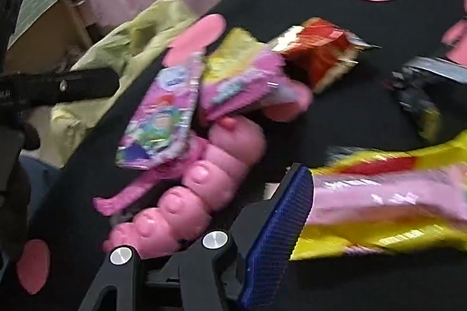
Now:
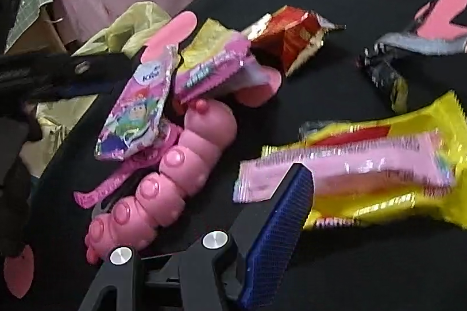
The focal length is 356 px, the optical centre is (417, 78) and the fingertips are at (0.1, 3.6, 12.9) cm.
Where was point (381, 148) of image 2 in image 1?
[409, 180]
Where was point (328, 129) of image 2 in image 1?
[357, 156]
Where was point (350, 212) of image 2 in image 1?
[376, 240]
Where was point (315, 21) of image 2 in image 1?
[346, 39]
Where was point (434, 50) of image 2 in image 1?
[466, 78]
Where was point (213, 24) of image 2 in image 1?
[242, 33]
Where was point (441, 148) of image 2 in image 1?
out of view
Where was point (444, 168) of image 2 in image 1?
out of view
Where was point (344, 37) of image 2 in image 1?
[375, 54]
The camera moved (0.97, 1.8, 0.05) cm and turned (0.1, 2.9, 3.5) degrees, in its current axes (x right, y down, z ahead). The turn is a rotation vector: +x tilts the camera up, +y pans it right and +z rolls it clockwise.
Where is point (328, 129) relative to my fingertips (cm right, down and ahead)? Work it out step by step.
Match in image 1: (357, 156)
Lens distortion: small
Without the rotation = (357, 156) rotated by (-0.1, -2.9, -3.5) degrees = (343, 162)
Disparity in y = 162 - 129 = 33 px
Pixels from centre = 162 - 78 = 84 px
Depth = (focal length · move down - pixels from centre · move ahead) / disparity = (356 · 1.8 - 84 · 0.05) / 33 = (640.8 - 4.2) / 33 = 636.6 / 33 = 19.3 cm
Right of the camera ≈ -5.0 cm
Down from the camera ≈ 2.9 cm
Offset = (right, down, depth) - fingertips = (-5.0, 2.9, 19.3) - (0.1, 3.6, 12.9) = (-5.1, -0.7, 6.4) cm
Between the fingers? no
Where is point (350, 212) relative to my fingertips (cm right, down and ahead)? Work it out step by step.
Match in image 1: (376, 240)
Lens distortion: too large to triangulate
Depth by eye ≈ 16.5 cm
Right of the camera ≈ -3.3 cm
Down from the camera ≈ 6.6 cm
Offset = (right, down, depth) - fingertips = (-3.3, 6.6, 16.5) - (0.1, 3.6, 12.9) = (-3.4, 3.0, 3.6) cm
Between the fingers? no
